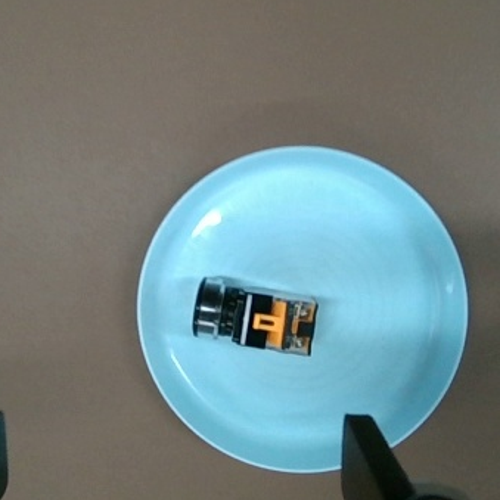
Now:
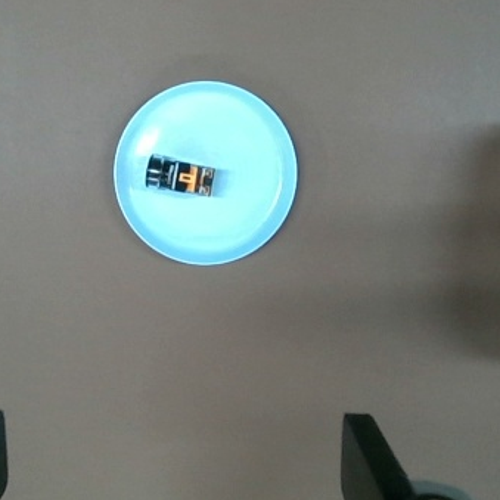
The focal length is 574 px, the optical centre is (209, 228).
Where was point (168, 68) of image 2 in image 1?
[229, 126]
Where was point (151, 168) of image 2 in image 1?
[202, 304]
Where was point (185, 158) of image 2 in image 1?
[261, 281]
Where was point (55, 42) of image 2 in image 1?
[39, 91]
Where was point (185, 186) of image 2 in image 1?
[264, 337]
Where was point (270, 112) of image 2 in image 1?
[416, 198]
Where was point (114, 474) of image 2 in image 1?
out of view
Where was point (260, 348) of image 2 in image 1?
out of view
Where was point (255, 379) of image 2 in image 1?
out of view
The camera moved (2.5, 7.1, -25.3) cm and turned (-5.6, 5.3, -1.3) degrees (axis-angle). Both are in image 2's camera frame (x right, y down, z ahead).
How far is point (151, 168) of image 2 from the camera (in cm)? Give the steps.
Match in image 1: (202, 304)
Lens distortion: small
With the camera's turn undone = (202, 304) rotated by (5.6, -5.3, 1.3) degrees = (148, 247)
Disparity in y = 247 - 168 = 79 px
Pixels from centre = 247 - 228 = 19 px
Depth = (focal length · move down - pixels from centre · move ahead) / disparity = (574 · 7.1 - 19 · (-25.3)) / 79 = (4075.4 - (-480.7)) / 79 = 4556.1 / 79 = 57.7 cm
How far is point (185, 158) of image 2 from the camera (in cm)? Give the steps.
Match in image 1: (261, 281)
Lens distortion: small
With the camera's turn undone = (261, 281) rotated by (5.6, -5.3, 1.3) degrees = (207, 225)
Disparity in y = 225 - 158 = 67 px
Pixels from centre = 225 - 228 = -3 px
Depth = (focal length · move down - pixels from centre · move ahead) / disparity = (574 · 7.1 - (-3) · (-25.3)) / 67 = (4075.4 - 75.9) / 67 = 3999.5 / 67 = 59.7 cm
